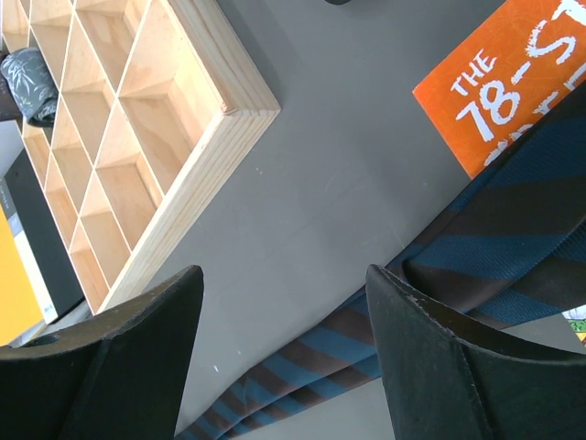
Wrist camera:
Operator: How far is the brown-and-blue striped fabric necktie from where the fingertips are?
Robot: My estimate: 9.1cm.
